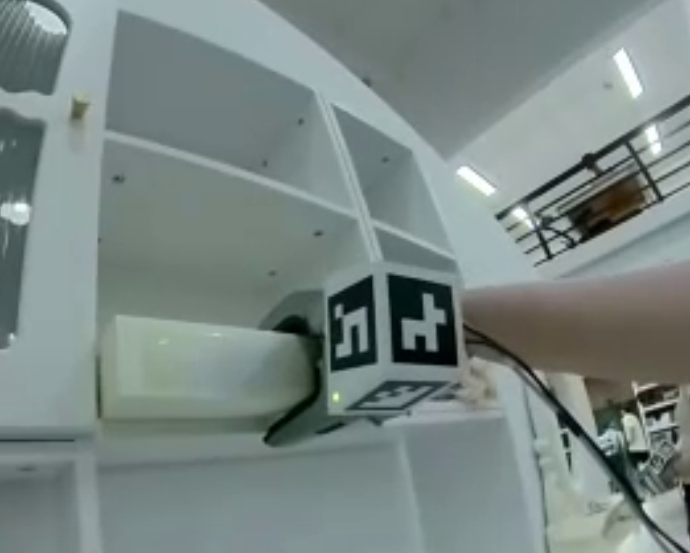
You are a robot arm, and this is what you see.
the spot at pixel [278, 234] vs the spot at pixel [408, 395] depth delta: 36.9 cm
